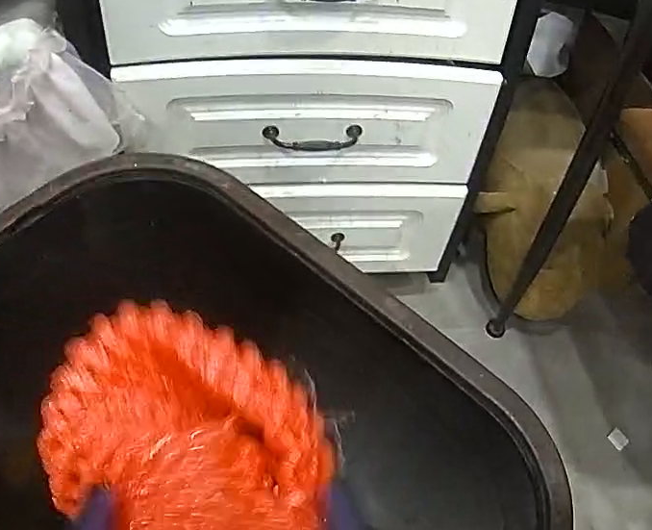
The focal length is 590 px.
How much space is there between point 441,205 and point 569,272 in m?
0.229

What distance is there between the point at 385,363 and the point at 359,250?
1.872ft

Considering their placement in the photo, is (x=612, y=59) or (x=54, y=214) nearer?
(x=54, y=214)

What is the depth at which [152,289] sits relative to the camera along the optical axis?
345mm

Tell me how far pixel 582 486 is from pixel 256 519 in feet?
2.670

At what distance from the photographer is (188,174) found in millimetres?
294

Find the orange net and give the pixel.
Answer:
(195,517)

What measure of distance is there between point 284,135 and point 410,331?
45.8 centimetres

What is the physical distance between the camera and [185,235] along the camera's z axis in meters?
0.316

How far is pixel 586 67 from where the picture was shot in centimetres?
89.8

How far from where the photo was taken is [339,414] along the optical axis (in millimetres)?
314

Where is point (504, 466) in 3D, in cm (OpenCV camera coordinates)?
(7.6, 8.0, 22.7)

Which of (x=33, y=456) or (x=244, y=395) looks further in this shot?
(x=33, y=456)

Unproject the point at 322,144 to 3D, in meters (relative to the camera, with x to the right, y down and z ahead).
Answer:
(-0.001, -0.135, 0.656)

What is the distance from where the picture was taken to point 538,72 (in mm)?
861

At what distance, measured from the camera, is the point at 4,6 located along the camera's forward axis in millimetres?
539

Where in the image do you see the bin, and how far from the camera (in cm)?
(537, 469), 21.0 cm

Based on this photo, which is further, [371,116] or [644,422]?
[644,422]

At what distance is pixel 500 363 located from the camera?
0.884 metres
